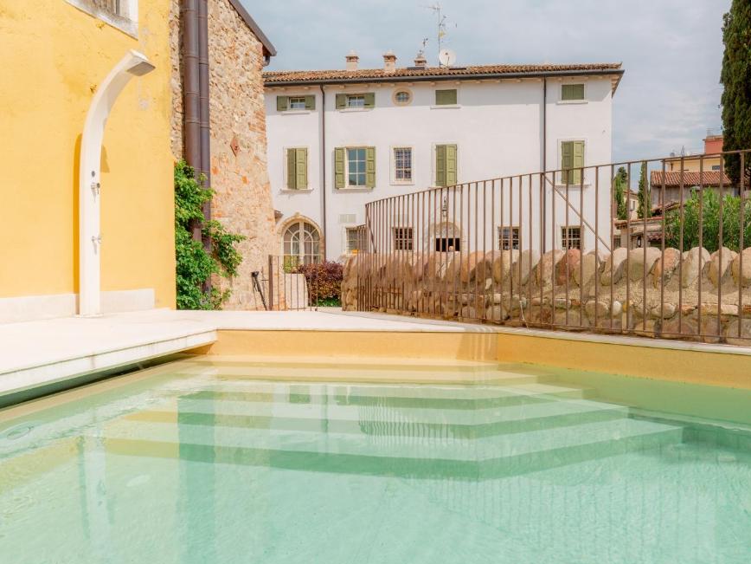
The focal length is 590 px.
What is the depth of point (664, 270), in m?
4.582
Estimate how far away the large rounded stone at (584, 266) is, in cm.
491.4
